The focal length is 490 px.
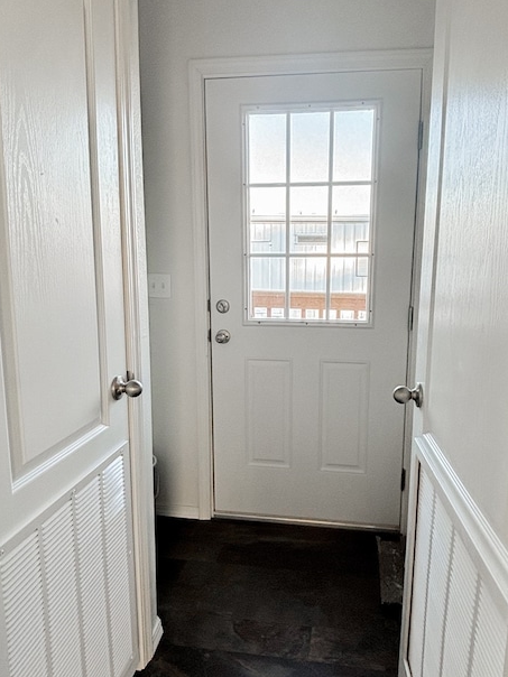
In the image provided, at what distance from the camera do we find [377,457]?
222 centimetres

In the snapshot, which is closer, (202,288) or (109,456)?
(109,456)

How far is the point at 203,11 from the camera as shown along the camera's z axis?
2021mm

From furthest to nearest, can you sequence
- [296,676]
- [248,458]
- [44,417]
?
[248,458]
[296,676]
[44,417]

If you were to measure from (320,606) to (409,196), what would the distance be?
1.63 meters

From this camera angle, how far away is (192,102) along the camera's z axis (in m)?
2.09

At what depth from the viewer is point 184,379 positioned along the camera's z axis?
2321 mm

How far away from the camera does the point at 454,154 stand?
1.03 metres

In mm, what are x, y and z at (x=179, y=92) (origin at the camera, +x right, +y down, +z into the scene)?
(-308, -1035, 2096)

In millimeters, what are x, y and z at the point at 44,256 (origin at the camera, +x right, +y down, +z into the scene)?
(-416, -164, 1005)

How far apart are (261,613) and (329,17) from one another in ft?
7.50

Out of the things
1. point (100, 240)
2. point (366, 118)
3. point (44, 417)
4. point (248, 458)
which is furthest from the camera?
point (248, 458)

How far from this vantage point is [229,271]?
7.20ft

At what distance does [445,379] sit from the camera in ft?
3.44

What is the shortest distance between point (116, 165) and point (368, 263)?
1.17 m

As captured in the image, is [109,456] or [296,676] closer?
[109,456]

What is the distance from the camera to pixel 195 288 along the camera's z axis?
2.23 meters

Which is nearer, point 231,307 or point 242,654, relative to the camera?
point 242,654

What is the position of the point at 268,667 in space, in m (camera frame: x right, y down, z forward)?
(0.05, 1.04, 1.56)

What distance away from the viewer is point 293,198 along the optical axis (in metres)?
2.10

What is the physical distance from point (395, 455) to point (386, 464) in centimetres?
6

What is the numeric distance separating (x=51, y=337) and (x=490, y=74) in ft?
3.14

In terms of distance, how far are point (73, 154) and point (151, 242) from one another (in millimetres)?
1136
